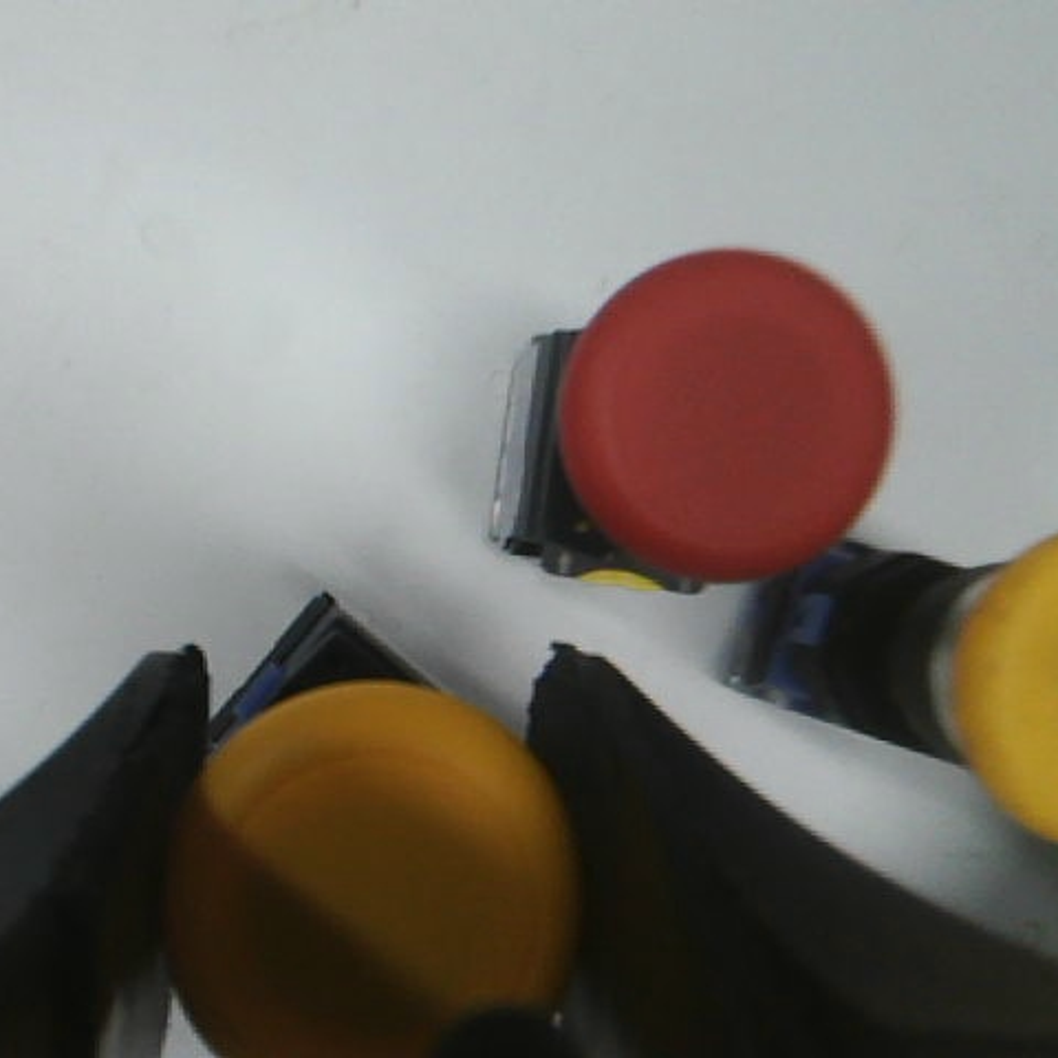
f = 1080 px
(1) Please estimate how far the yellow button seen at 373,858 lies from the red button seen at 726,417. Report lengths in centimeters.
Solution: 6.1
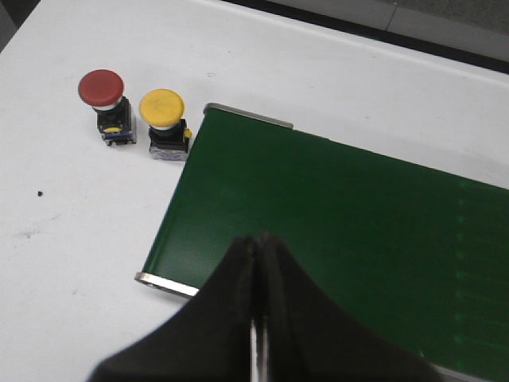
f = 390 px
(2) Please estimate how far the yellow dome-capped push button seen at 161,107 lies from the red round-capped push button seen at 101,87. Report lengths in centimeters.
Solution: 5.6
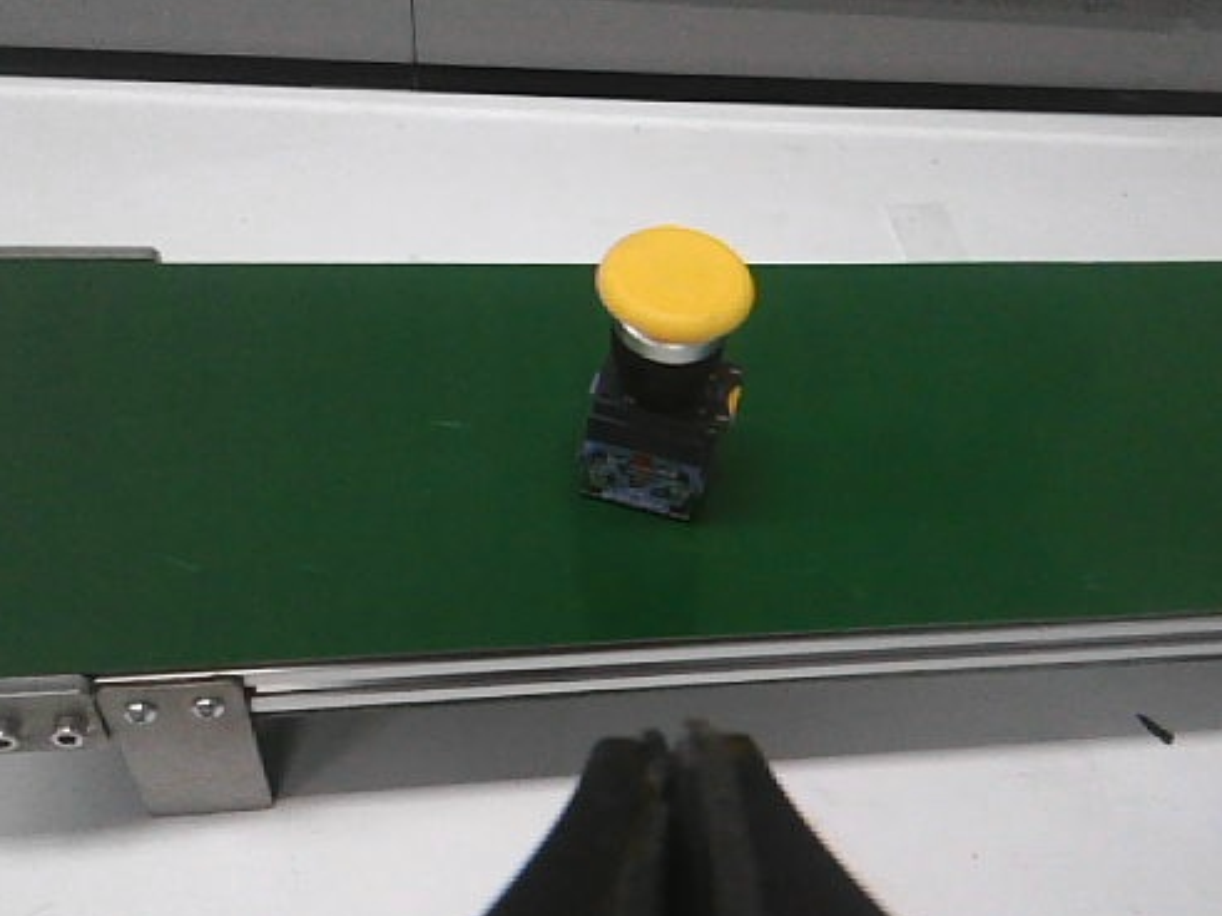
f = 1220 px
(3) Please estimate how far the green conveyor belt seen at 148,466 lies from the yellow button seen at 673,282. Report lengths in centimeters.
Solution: 15.6
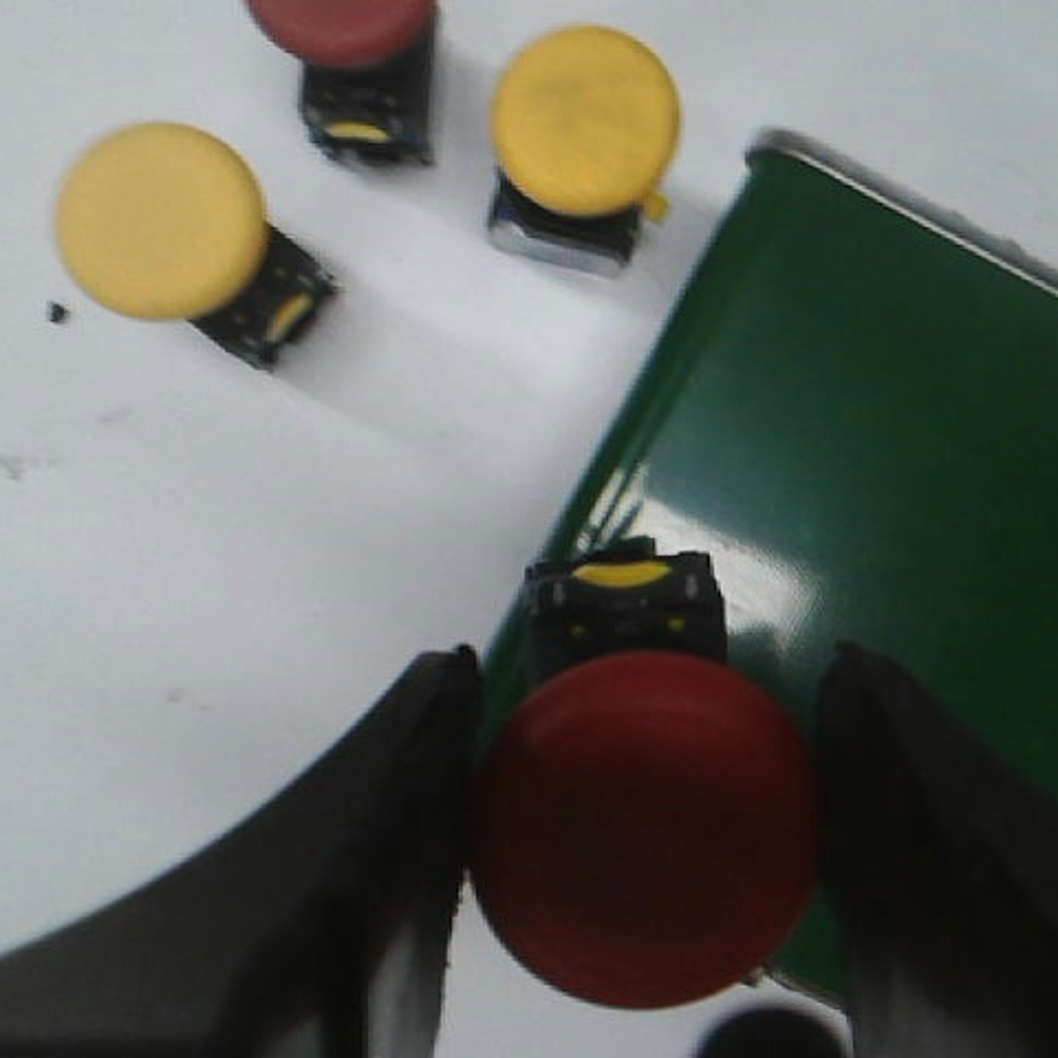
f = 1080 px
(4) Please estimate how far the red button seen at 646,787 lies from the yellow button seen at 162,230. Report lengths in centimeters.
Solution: 15.2
